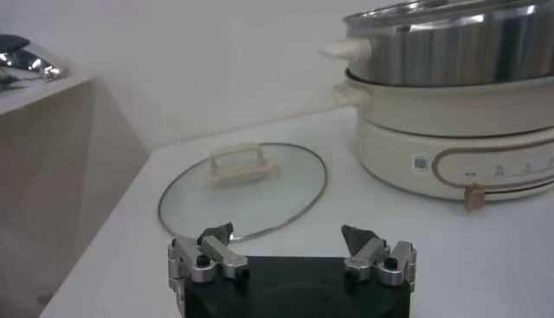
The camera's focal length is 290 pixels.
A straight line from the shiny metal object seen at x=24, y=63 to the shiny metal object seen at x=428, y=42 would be 0.693 m long.
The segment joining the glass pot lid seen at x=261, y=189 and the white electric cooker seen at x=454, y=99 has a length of 0.283 m.
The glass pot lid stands 0.044 m high.
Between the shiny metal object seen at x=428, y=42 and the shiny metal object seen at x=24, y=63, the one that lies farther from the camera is the shiny metal object seen at x=24, y=63.
